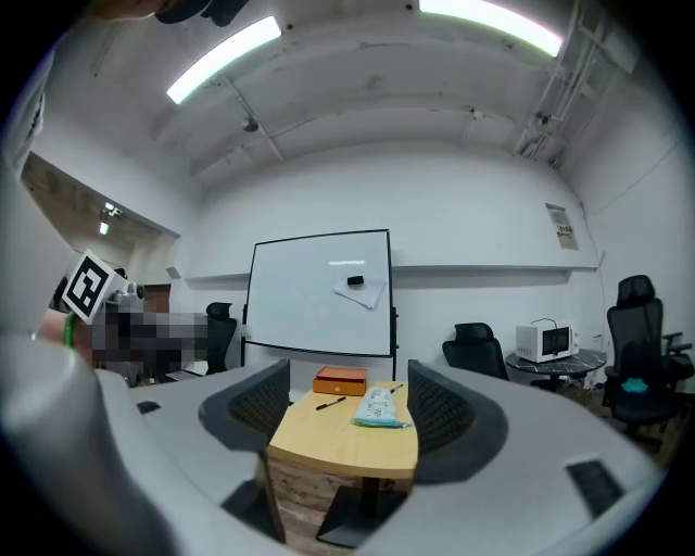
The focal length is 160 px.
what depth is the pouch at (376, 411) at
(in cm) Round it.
44 centimeters.
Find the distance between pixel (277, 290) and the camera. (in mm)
1233 millimeters.
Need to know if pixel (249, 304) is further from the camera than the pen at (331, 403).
Yes.
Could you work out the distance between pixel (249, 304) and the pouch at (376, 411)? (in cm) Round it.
125 centimeters.
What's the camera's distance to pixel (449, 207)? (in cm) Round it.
124 centimeters.
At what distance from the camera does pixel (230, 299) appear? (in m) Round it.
1.66 meters.
